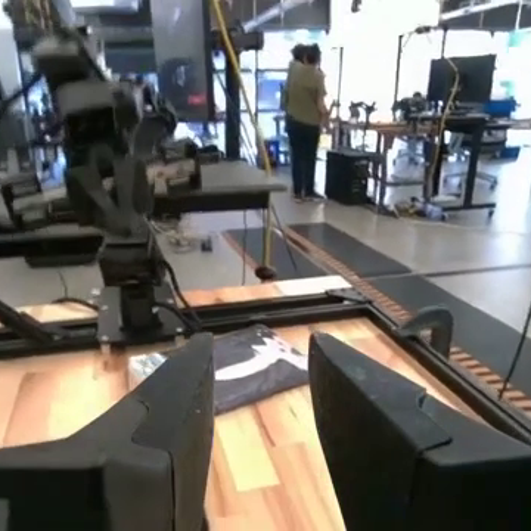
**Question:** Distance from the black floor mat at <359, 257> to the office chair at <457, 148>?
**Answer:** 1.774 metres.

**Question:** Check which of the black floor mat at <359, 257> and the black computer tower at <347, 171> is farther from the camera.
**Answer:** The black computer tower.

